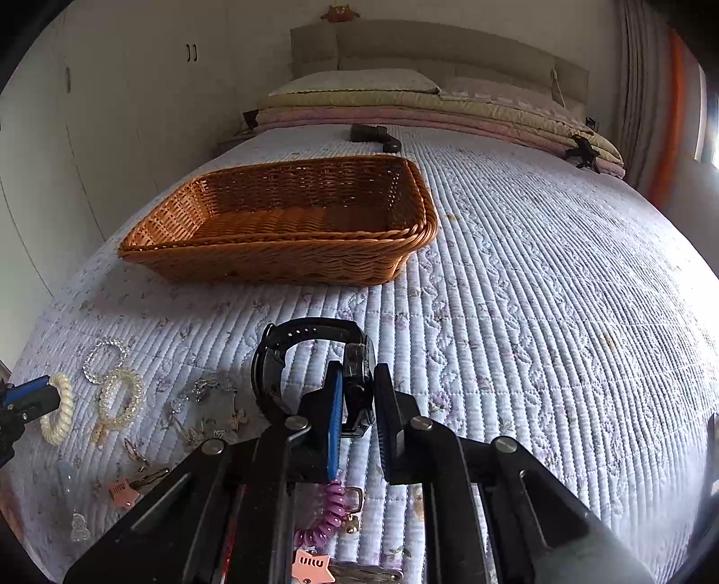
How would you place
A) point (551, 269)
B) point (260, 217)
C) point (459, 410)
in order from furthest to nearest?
1. point (260, 217)
2. point (551, 269)
3. point (459, 410)

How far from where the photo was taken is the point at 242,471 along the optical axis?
0.188 ft

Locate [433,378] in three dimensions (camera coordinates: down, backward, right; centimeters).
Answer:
(5.0, -16.5, 4.7)

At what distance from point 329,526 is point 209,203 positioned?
0.371 m

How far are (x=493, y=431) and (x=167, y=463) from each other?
20.0cm

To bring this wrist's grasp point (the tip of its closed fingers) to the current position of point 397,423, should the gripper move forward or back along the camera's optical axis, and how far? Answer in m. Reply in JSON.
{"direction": "back", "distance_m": 0.056}

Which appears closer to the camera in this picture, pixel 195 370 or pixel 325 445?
pixel 325 445

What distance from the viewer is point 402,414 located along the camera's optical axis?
79 mm

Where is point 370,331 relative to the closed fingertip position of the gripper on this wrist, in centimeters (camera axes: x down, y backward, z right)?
(-1.4, -6.4, 0.8)

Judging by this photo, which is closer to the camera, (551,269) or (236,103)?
(551,269)

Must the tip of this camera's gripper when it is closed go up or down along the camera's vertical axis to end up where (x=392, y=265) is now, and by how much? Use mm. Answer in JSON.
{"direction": "up", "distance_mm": 61}

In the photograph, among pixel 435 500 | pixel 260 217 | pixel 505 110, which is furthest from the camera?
pixel 505 110

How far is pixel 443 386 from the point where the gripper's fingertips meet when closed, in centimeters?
6.3

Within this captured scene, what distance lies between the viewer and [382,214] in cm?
30.1

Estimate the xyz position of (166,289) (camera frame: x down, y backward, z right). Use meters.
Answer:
(-0.010, -0.233, -0.195)

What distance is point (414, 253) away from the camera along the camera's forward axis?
258mm

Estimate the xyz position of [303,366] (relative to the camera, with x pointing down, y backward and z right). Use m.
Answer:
(0.044, -0.173, -0.036)

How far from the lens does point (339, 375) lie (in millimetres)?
106

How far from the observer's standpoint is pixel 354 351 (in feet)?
0.401

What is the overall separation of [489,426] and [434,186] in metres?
0.359

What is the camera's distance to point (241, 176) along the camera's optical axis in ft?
0.997

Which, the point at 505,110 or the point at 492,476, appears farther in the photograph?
the point at 505,110

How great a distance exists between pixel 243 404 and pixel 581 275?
1.145 ft

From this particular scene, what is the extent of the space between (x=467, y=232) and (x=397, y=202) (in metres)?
0.088

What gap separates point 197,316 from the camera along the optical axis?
8.12 inches

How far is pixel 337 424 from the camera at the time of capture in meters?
0.077

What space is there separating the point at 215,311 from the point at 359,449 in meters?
0.158
